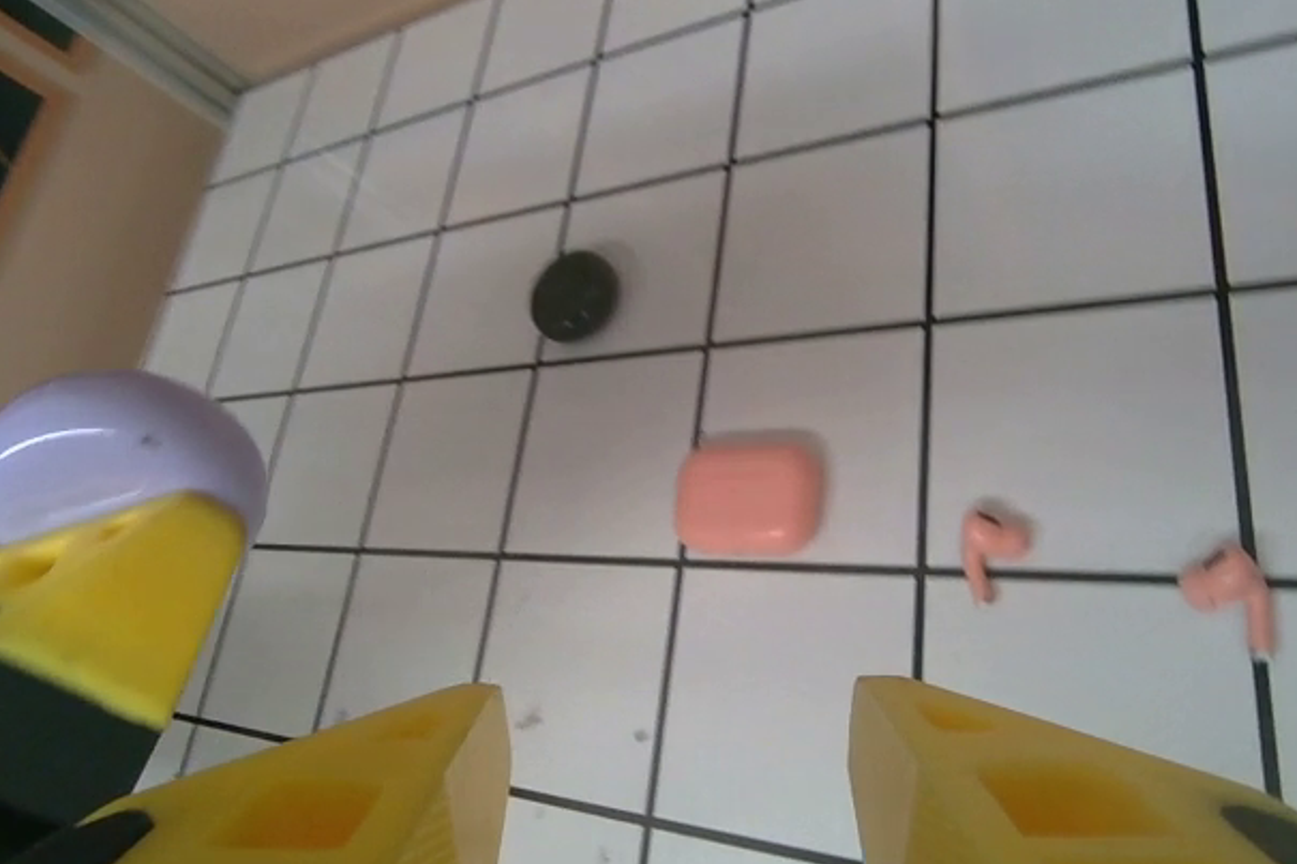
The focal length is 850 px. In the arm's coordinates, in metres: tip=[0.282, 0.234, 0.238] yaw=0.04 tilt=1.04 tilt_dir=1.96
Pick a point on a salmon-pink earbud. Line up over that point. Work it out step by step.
Salmon-pink earbud: pixel (1225, 579)
Spot straight below the gripper: (1033, 800)
Gap right in the picture: about 0.067 m
Gap up in the picture: about 0.056 m
Picture right, in the arm's axes = (cos(yaw), sin(yaw)) = (cos(0.04), sin(0.04)) = (0.999, 0.040)
Picture up, in the arm's axes = (-sin(yaw), cos(yaw)) = (-0.040, 0.999)
Move = gap right * picture right + gap up * picture up = 0.067 * (0.999, 0.040) + 0.056 * (-0.040, 0.999) = (0.065, 0.059) m
Target = tip + move = (0.282, 0.234) + (0.065, 0.059) = (0.347, 0.293) m
Length of the move = sqrt(0.065^2 + 0.059^2) = 0.088 m
Lined up before moving (within 0.02 m)? 0.088 >= 0.02, so no
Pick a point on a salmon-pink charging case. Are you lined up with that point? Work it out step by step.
Salmon-pink charging case: pixel (749, 500)
Spot straight below the gripper: (1033, 800)
Gap right in the picture: about -0.079 m
Gap up in the picture: about 0.109 m
Picture right, in the arm's axes = (cos(yaw), sin(yaw)) = (cos(0.04), sin(0.04)) = (0.999, 0.040)
Picture up, in the arm's axes = (-sin(yaw), cos(yaw)) = (-0.040, 0.999)
Move = gap right * picture right + gap up * picture up = -0.079 * (0.999, 0.040) + 0.109 * (-0.040, 0.999) = (-0.083, 0.106) m
Target = tip + move = (0.282, 0.234) + (-0.083, 0.106) = (0.199, 0.340) m
Length of the move = sqrt((-0.083)^2 + 0.106^2) = 0.135 m
Lined up (within 0.02 m)? 0.135 >= 0.02, so no
